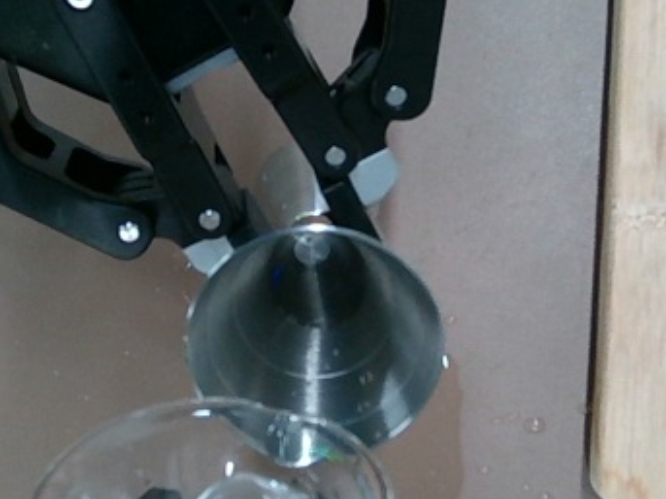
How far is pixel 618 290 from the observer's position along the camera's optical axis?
0.811 feet

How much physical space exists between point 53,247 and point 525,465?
0.662ft

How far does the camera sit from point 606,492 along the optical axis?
0.794 ft

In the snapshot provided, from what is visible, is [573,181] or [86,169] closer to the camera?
[86,169]

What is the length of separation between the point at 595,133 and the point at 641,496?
123mm

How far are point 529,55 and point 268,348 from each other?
0.17m

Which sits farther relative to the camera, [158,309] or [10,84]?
[158,309]

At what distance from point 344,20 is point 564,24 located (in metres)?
0.08

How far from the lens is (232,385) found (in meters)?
0.16

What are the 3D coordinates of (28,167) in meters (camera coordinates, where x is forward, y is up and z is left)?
(0.154, 0.017, 0.064)

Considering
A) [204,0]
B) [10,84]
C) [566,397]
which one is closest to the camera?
[204,0]

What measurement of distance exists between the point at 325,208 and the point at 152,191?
1.55 inches

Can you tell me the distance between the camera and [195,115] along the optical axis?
158 mm

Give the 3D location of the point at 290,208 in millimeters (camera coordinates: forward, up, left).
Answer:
(177, 10, 10)

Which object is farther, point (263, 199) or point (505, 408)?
point (505, 408)

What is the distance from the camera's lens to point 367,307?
16.0cm

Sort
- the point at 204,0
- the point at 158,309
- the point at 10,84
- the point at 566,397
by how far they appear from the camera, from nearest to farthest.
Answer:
1. the point at 204,0
2. the point at 10,84
3. the point at 566,397
4. the point at 158,309

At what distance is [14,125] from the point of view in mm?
156

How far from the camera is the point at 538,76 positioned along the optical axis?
277 mm

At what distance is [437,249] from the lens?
27.7 centimetres

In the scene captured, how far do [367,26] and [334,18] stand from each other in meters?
0.13

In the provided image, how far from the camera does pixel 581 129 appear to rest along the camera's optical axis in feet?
0.89

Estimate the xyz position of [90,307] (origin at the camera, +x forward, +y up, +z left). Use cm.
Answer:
(30.0, -2.4, 9.9)
